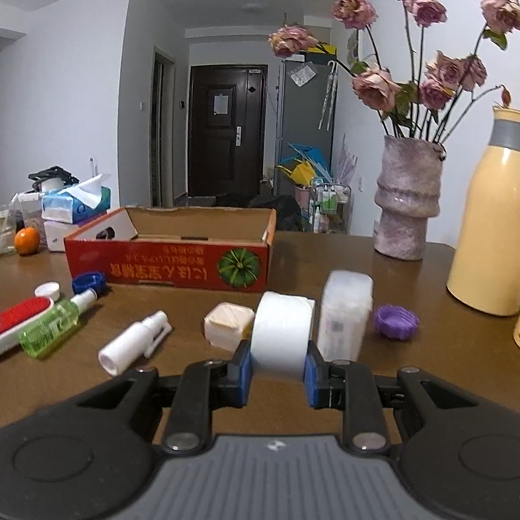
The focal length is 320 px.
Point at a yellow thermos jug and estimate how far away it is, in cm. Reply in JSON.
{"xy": [499, 221], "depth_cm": 37.3}
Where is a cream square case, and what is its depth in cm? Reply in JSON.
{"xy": [228, 326], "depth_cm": 31.6}
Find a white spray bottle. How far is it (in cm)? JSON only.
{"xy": [133, 343], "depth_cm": 28.9}
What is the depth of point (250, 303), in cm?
42.4
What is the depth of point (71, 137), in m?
2.375
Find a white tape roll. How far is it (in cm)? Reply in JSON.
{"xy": [281, 335], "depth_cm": 13.0}
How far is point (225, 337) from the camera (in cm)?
32.2
